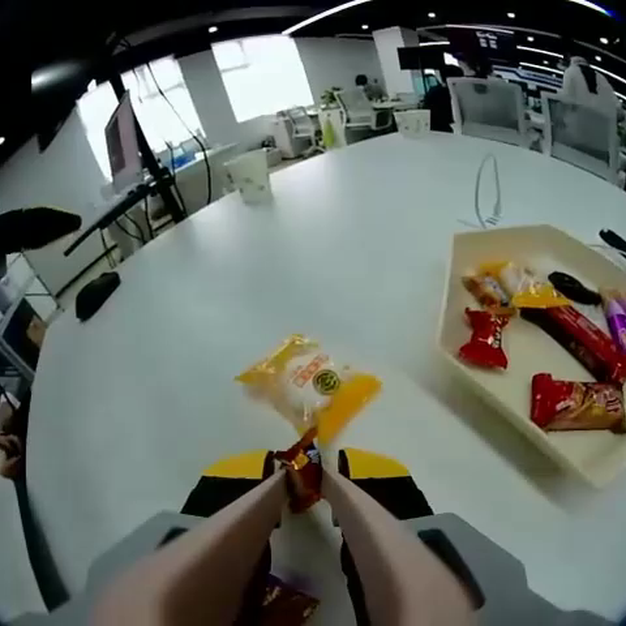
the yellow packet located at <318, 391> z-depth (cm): 14.0
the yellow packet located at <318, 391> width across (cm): 4.2
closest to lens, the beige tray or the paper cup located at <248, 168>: beige tray
